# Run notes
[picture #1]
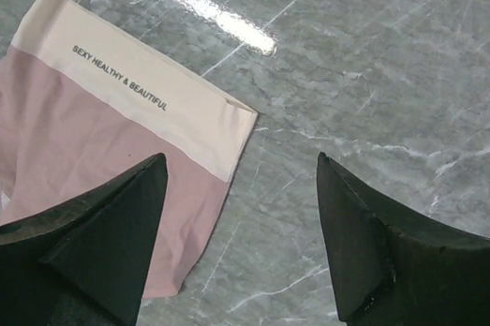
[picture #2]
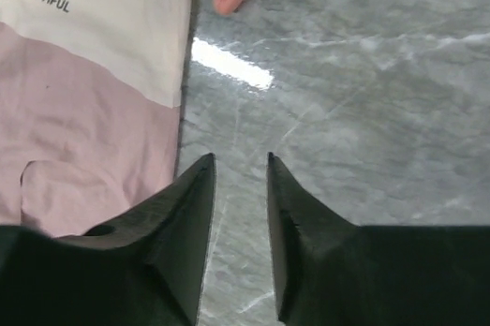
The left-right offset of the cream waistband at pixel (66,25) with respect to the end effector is 12.3 cm left.
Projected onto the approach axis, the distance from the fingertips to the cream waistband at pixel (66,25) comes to 12.7 cm.
